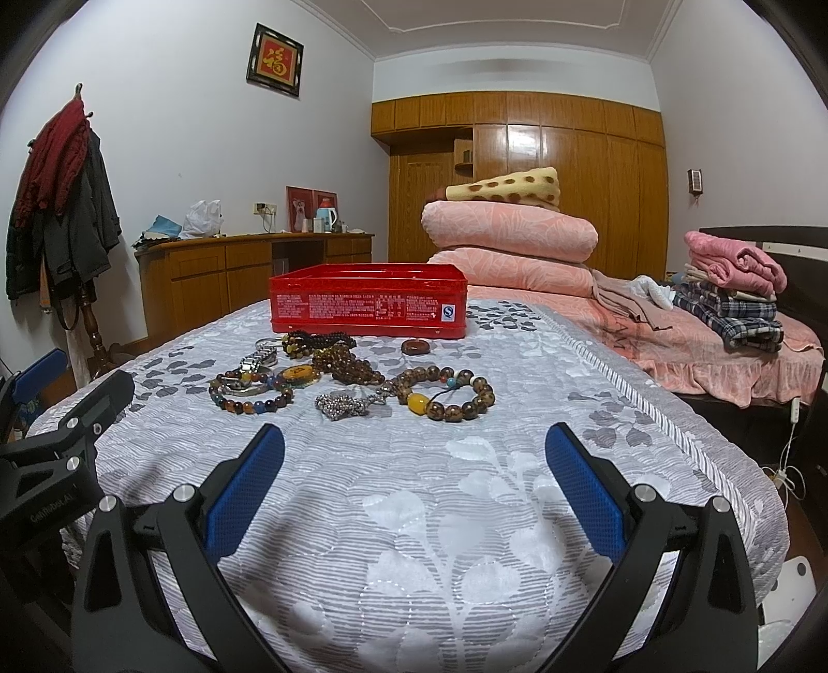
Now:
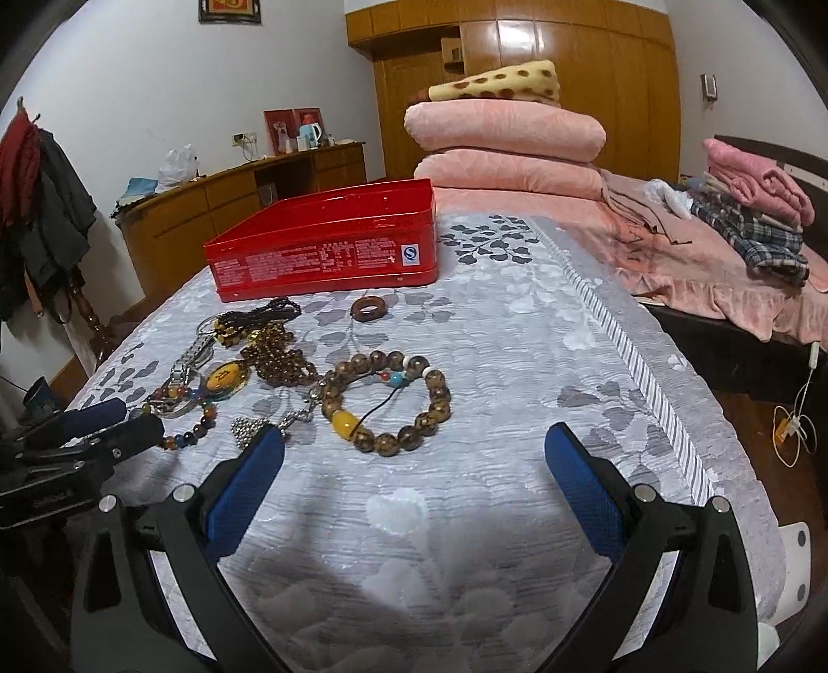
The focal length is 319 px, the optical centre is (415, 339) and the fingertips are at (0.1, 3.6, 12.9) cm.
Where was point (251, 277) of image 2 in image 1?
[310, 314]
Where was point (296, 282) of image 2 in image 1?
[350, 323]
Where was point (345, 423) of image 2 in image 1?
[420, 400]
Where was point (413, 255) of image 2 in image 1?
[450, 313]
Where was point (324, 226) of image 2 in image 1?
[382, 280]
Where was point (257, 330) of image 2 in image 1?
[321, 349]
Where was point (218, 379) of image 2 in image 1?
[293, 372]
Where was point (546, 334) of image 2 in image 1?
[552, 368]
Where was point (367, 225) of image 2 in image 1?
[417, 285]
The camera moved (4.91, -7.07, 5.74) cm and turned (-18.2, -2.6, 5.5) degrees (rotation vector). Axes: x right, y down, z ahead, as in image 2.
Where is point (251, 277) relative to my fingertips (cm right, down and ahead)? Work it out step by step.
In image 1: (310, 314)
Lens distortion: too large to triangulate
Estimated depth ~ 29.2 cm
Right of the camera ~ -16.9 cm
Down from the camera ~ -6.3 cm
From the fingertips = (right, down, depth) - fingertips = (-16.9, -6.3, 29.2) - (0.1, 3.6, 12.9) = (-17.0, -9.9, 16.3) cm
Between the fingers? no
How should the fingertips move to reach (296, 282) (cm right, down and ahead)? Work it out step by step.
In image 1: (350, 323)
Lens distortion: too large to triangulate
Estimated depth ~ 29.4 cm
Right of the camera ~ -11.7 cm
Down from the camera ~ -5.6 cm
From the fingertips = (right, down, depth) - fingertips = (-11.7, -5.6, 29.4) - (0.1, 3.6, 12.9) = (-11.8, -9.2, 16.5) cm
Between the fingers? no
